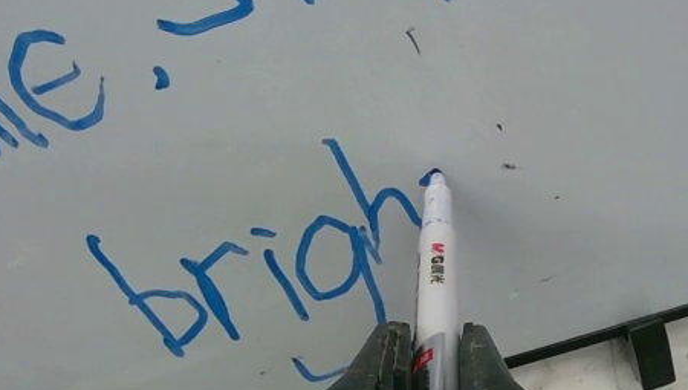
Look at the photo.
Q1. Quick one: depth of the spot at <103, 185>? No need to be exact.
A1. 0.20 meters.

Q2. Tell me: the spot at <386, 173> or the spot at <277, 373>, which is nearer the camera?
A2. The spot at <386, 173>.

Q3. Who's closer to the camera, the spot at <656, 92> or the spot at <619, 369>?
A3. The spot at <656, 92>.

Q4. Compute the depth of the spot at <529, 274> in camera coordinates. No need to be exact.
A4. 0.21 meters.

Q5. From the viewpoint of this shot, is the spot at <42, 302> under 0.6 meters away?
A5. Yes.

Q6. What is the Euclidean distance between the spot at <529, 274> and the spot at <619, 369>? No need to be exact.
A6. 0.07 meters.

